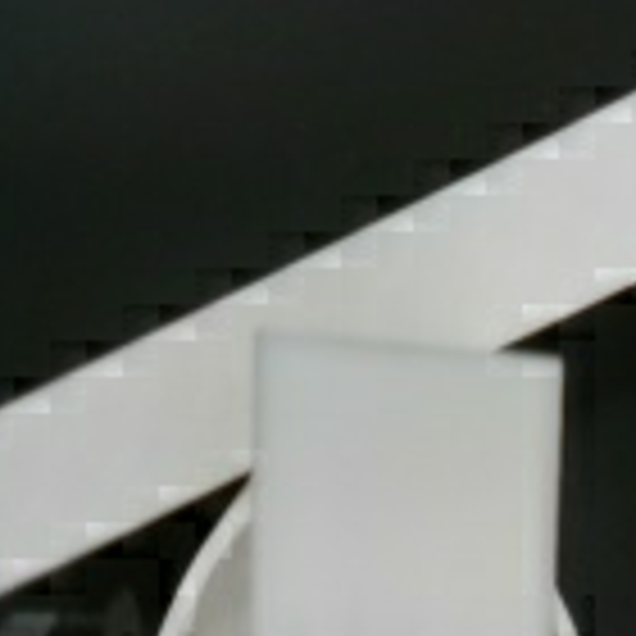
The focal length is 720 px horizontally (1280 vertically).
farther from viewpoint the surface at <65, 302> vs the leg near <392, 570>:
The surface at <65, 302>
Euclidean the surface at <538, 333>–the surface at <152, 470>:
89 millimeters
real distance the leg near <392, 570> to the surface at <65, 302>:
120 millimeters
